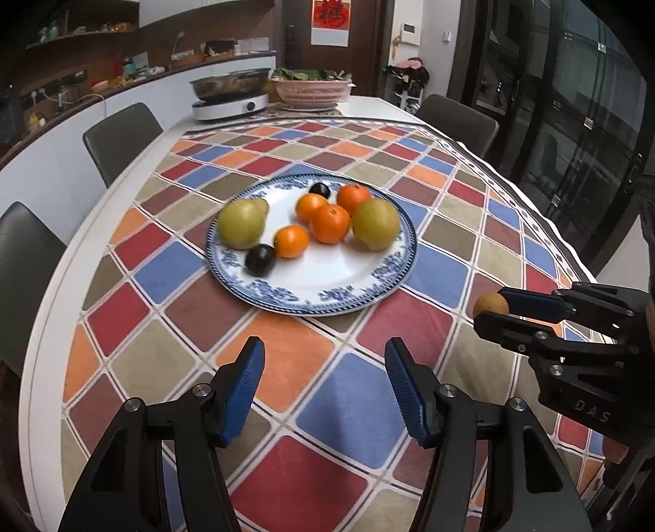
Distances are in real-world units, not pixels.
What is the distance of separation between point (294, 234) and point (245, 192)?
12.6 cm

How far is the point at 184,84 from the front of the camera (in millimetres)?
1181

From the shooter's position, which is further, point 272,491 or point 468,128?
point 468,128

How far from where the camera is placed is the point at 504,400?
15.2cm

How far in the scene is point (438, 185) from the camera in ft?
1.202

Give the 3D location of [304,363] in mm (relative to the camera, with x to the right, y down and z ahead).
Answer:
(-15, 62, 176)

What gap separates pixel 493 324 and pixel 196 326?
21.8 cm

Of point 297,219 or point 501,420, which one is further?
point 297,219

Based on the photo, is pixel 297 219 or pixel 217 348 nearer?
pixel 217 348

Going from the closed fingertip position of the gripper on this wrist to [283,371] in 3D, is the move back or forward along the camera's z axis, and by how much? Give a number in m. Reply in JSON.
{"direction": "forward", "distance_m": 0.040}

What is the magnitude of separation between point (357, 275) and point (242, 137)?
0.459 m

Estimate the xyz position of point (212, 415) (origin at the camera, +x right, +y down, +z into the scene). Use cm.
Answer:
(-3.7, 4.6, 6.9)

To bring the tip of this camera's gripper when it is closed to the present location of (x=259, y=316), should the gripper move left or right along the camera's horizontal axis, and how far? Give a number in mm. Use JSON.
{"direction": "left", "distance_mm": 53}

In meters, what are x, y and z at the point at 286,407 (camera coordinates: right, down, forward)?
(-0.026, 0.088, 0.153)

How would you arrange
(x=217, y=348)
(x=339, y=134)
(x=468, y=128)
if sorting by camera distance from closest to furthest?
(x=217, y=348) < (x=339, y=134) < (x=468, y=128)

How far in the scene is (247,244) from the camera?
0.751 feet

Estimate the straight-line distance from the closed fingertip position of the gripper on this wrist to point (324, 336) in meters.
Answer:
0.060

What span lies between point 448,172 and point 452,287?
0.996ft

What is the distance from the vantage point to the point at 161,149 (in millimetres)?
472

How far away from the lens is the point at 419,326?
199 mm

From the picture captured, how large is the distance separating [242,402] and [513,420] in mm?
98

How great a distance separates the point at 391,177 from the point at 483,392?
0.327 metres

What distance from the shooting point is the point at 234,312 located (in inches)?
7.89

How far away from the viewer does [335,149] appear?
1.410 ft

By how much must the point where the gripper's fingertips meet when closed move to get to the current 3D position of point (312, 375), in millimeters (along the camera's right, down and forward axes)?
(-9, 35, 39)

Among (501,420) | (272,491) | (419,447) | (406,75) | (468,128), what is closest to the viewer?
(501,420)

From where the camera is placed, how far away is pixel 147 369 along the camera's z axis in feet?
0.518
